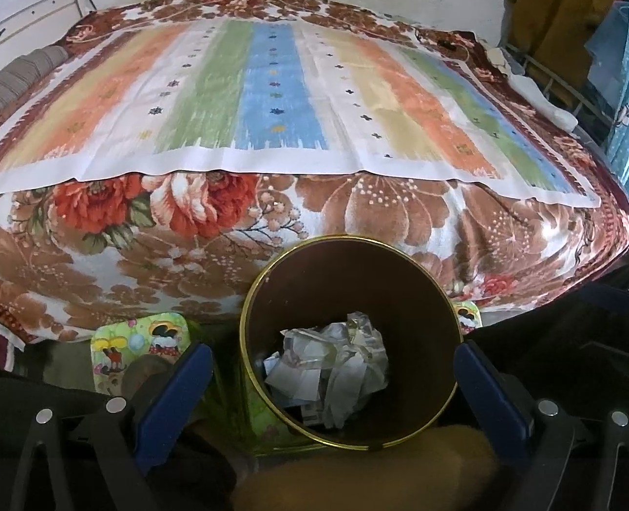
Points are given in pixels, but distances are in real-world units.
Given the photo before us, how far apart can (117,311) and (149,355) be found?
0.101 meters

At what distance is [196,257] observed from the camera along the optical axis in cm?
34.5

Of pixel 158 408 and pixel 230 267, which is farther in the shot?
pixel 230 267

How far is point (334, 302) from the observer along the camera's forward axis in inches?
17.35

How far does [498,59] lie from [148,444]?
162.7 centimetres

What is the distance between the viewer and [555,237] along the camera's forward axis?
0.421 m

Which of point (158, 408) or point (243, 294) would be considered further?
point (243, 294)

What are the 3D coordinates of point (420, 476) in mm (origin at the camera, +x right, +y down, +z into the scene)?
(108, 232, 236)

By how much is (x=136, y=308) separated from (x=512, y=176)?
71.7cm

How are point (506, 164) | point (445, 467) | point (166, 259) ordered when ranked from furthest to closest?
point (506, 164) > point (166, 259) > point (445, 467)

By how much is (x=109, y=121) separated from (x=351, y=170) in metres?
0.370

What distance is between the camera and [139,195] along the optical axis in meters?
0.285

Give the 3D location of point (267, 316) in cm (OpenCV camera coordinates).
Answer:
(-6.0, 7.6, 36.7)

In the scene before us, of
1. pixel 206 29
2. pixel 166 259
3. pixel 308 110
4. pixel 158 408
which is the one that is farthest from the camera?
pixel 206 29

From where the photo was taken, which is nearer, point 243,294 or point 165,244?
point 165,244

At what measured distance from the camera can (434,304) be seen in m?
0.349

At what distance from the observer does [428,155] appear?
1.314 feet

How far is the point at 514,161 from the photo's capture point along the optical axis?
494mm

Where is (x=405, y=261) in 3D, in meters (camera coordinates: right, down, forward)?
(0.113, 0.008, 0.361)

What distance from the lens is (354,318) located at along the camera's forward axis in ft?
1.411

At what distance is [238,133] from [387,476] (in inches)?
17.22

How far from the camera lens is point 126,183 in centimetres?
28.2

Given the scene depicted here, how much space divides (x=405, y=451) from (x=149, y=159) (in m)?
0.442
